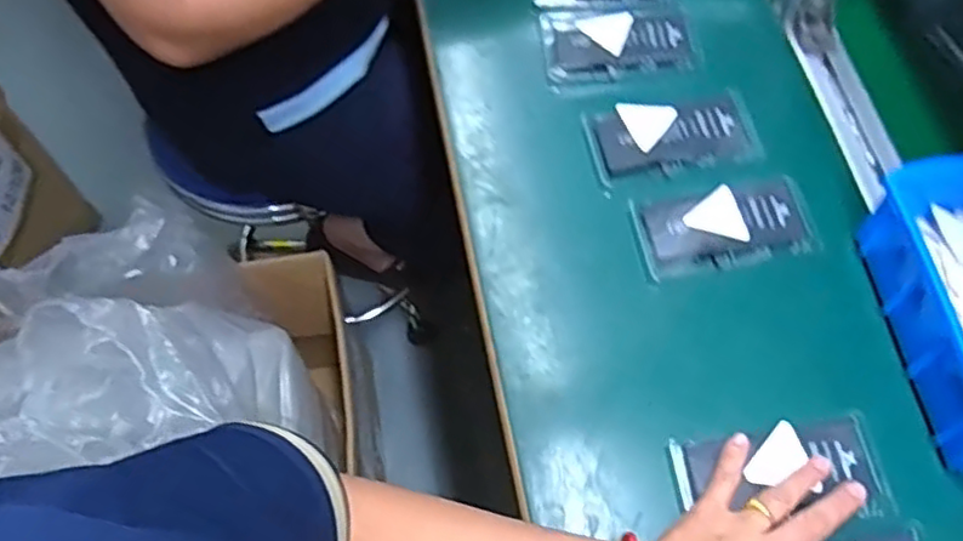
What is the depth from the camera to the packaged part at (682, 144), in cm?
57.4
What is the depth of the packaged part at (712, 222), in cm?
54.0
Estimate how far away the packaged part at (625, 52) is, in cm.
61.2
